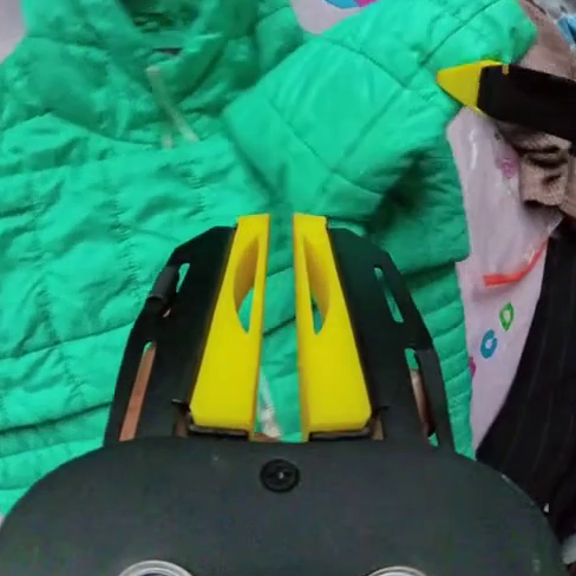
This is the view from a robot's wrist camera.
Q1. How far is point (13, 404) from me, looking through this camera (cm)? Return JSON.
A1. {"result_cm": 17.9}

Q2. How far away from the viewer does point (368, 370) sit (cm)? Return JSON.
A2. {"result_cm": 7.6}

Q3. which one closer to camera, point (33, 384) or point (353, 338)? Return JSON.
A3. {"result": "point (353, 338)"}

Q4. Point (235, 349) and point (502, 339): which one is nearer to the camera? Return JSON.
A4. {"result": "point (235, 349)"}

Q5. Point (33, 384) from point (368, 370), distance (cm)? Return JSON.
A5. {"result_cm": 22.7}

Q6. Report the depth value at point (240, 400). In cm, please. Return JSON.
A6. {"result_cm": 7.0}

